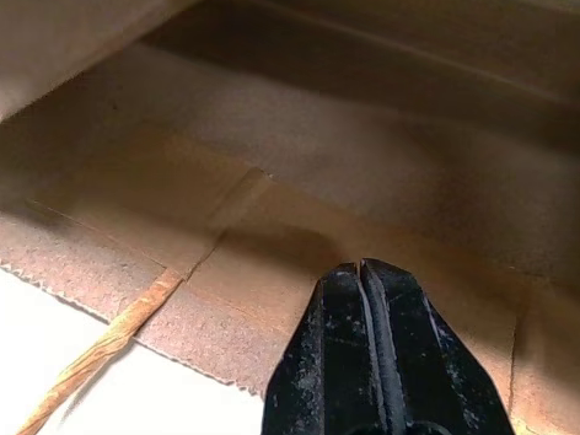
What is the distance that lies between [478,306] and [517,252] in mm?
20

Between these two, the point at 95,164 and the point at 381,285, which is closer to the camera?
the point at 381,285

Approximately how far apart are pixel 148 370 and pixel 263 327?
0.081ft

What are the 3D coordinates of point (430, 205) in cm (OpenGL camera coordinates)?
(3.6, 0.3, -12.4)

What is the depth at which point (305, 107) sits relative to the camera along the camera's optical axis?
0.146 m

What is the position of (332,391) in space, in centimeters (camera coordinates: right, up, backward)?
(0.5, -2.2, -6.1)

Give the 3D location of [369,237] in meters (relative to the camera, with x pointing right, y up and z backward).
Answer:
(0.019, -0.005, -0.117)

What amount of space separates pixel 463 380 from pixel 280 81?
0.373 feet

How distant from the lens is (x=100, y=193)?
0.123 m

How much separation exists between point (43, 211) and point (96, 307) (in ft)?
0.103

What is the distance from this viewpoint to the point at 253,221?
0.394 ft

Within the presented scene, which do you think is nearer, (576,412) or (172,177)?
(576,412)

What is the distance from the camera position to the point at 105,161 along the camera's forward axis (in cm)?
13.0

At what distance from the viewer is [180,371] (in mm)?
97

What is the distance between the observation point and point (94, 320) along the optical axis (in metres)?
0.105

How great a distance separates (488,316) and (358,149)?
0.191 ft

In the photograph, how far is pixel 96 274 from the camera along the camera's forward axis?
0.350ft

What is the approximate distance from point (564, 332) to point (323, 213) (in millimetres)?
61

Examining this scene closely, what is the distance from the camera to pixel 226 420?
0.317 ft

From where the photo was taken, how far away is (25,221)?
0.379 ft
